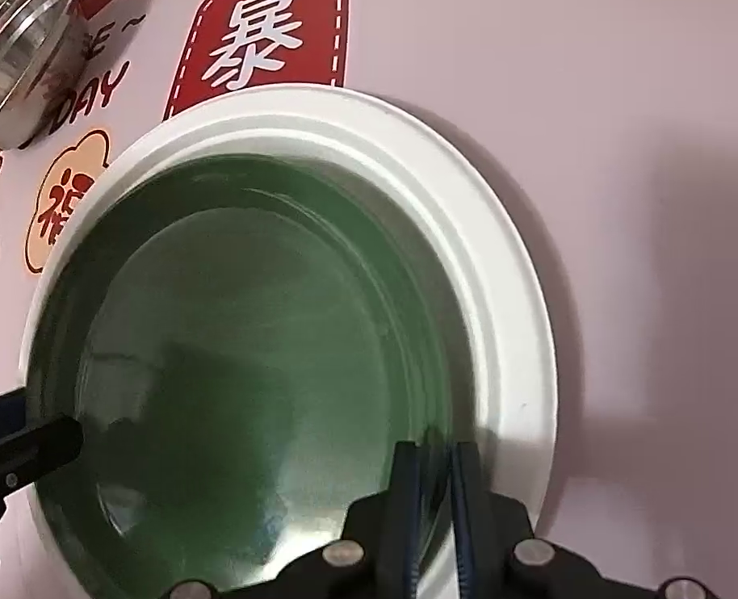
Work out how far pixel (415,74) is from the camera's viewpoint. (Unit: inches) Approximately 7.0 in
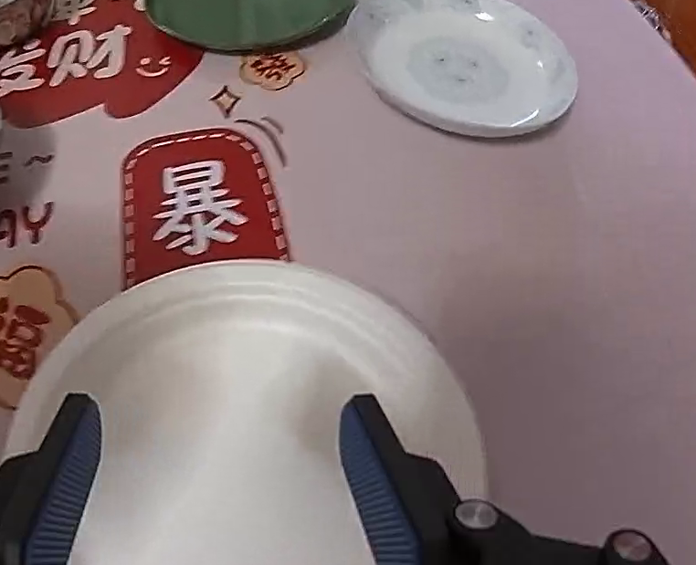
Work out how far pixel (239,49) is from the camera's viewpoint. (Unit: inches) Approximately 15.5 in
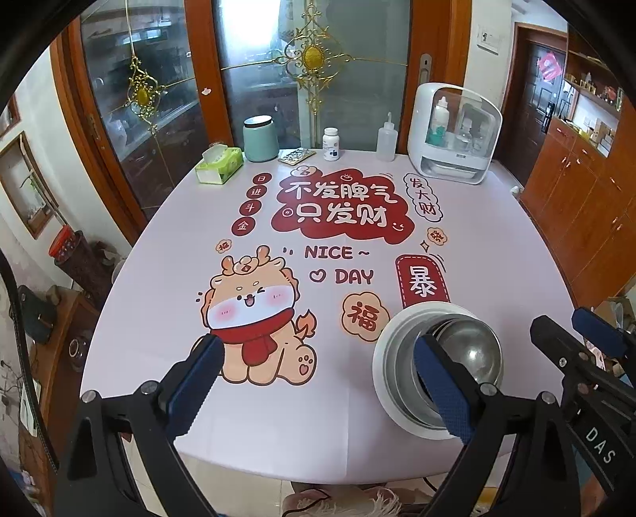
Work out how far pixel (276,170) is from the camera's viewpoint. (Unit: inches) Approximately 27.0 in
